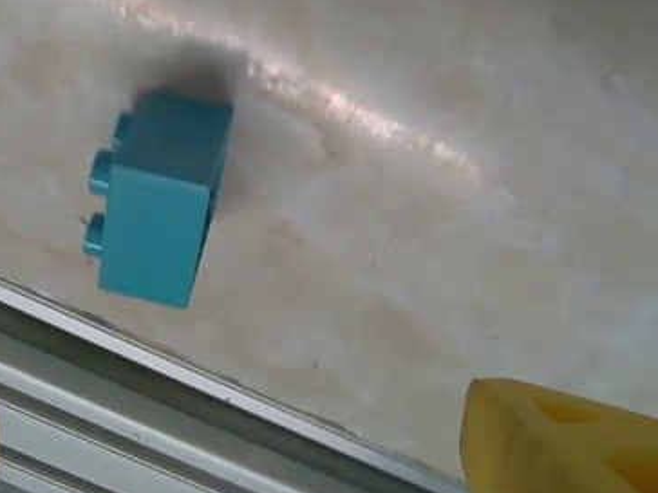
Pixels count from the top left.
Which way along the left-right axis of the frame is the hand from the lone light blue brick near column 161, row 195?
right
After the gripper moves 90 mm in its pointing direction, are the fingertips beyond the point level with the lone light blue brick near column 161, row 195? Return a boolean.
True
